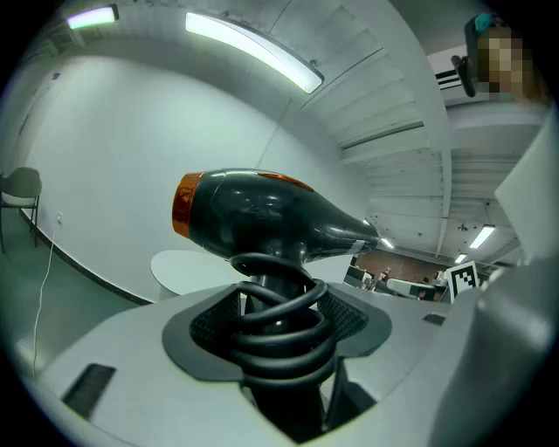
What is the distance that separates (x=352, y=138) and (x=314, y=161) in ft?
2.17

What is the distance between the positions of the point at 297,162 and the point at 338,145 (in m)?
0.81

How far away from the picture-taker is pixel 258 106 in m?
1.03

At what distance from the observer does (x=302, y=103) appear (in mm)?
1192

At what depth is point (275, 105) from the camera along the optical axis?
43.58 inches

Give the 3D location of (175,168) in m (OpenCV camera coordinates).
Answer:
(-0.793, -0.405, 0.804)

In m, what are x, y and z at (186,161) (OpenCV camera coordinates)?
(-0.717, -0.465, 0.837)

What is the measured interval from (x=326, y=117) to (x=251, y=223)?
180.2cm

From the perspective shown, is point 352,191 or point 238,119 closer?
point 238,119

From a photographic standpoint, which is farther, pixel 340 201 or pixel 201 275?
pixel 340 201

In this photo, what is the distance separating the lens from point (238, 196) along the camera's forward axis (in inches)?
3.87

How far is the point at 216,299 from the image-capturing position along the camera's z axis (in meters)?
0.07

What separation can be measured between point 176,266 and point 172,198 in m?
0.52

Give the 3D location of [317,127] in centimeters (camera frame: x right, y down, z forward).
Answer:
(46.5, -118.1, 138.9)

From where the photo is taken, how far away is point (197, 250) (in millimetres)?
948

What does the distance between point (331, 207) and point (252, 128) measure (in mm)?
1284

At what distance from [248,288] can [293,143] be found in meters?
1.47

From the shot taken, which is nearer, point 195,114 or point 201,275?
point 201,275

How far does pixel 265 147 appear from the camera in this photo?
1.13m

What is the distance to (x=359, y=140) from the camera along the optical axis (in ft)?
4.50

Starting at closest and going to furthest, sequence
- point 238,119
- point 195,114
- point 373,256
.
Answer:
point 195,114
point 238,119
point 373,256

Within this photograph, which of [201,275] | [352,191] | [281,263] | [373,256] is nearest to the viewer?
[281,263]

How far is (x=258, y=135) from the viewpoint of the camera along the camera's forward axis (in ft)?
3.54
